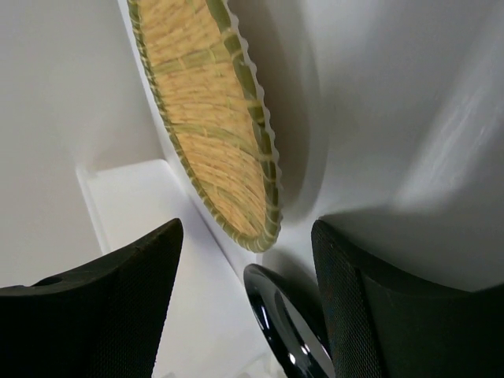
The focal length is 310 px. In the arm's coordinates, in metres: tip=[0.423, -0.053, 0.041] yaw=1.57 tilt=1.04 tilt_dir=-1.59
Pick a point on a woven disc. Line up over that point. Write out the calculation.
Woven disc: at (200, 76)
Spot straight below the gripper: (293, 204)
Gap right in the picture ≈ -0.091 m
Gap up in the picture ≈ 0.029 m
Picture right, in the arm's axes = (cos(yaw), sin(yaw)) = (cos(1.57), sin(1.57)) = (0.001, 1.000)
Picture up, in the arm's axes = (-sin(yaw), cos(yaw)) = (-1.000, 0.001)
Move = gap right · picture right + gap up · picture up = -0.091 · (0.001, 1.000) + 0.029 · (-1.000, 0.001) = (-0.029, -0.091) m
New position = tip + move = (0.423, -0.053) + (-0.029, -0.091) = (0.394, -0.144) m
Distance to move = √((-0.029)² + (-0.091)²) = 0.096 m
Lined up before the move (within 0.02 m)? 0.096 ≥ 0.02, so no
